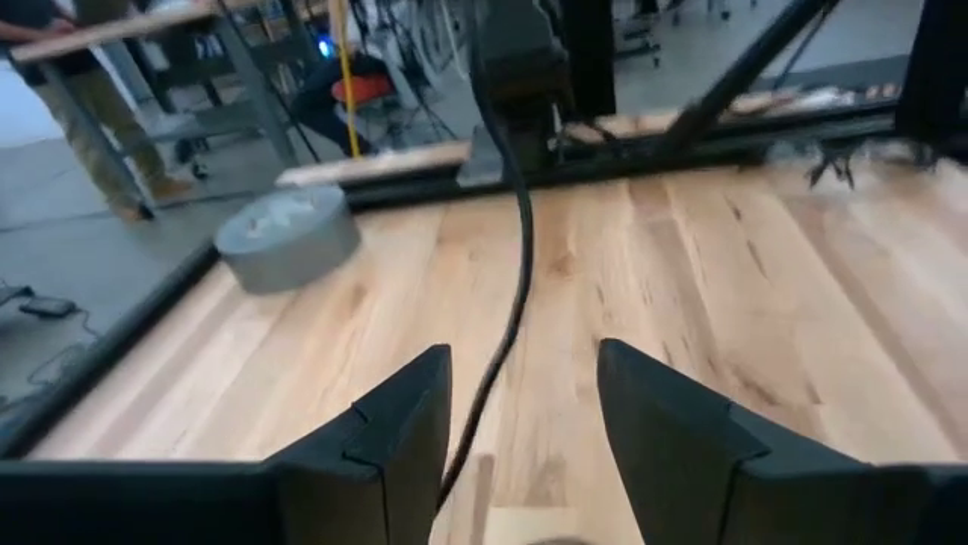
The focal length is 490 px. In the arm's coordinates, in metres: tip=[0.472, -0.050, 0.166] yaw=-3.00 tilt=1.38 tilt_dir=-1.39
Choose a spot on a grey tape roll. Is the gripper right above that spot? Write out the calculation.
Grey tape roll: at (288, 239)
Spot straight below the gripper: below the image
Error right in the image ≈ -0.220 m
Error up in the image ≈ 0.325 m
Image right, in the arm's axes = (cos(yaw), sin(yaw)) = (cos(-3.00), sin(-3.00)) = (-0.990, -0.141)
Image up, in the arm's axes = (-sin(yaw), cos(yaw)) = (0.141, -0.990)
Move = error right * image right + error up * image up = -0.220 * (-0.990, -0.141) + 0.325 * (0.141, -0.990) = (0.264, -0.291) m
Goal = tip + move = (0.472, -0.050) + (0.264, -0.291) = (0.736, -0.341) m
Distance to move = sqrt(0.264^2 + (-0.291)^2) = 0.393 m
Lined up (within 0.02 m)? 0.393 >= 0.02, so no
